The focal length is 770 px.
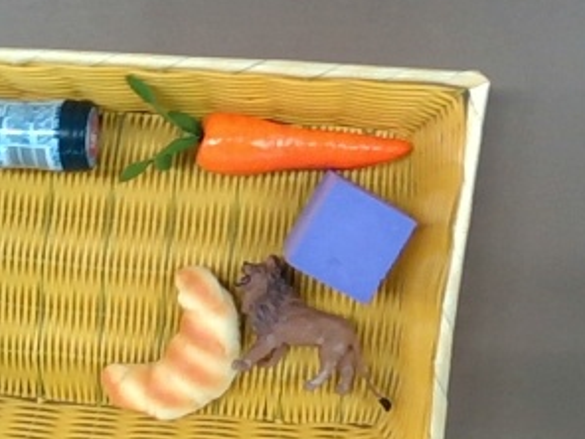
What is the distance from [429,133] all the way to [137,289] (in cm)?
23.4

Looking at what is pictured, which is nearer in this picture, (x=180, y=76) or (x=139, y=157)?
(x=180, y=76)

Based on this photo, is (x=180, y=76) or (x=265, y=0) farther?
(x=265, y=0)

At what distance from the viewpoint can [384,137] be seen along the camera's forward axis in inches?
20.41

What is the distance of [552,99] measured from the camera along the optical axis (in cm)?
53.7

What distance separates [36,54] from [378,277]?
0.255m

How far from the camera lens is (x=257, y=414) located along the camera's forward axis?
561mm

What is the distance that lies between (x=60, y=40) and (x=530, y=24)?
32.7 cm

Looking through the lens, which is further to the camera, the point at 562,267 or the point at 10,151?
the point at 562,267

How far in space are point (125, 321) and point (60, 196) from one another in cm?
10.2

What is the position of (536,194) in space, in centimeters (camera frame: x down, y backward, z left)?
(-1.8, -54.6, -17.1)

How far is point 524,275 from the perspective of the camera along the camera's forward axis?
0.553 metres

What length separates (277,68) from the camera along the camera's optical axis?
463 millimetres

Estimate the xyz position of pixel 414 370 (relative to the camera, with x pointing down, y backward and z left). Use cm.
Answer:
(10.3, -52.6, -8.2)

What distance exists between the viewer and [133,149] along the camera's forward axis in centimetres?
53.7

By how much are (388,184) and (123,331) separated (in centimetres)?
21.9

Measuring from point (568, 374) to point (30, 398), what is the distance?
39.6cm

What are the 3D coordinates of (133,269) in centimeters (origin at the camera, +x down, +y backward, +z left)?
(3.6, -55.1, 11.6)

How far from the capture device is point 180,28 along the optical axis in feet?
1.741

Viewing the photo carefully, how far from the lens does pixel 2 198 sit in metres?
0.543

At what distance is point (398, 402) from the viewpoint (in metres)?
0.540
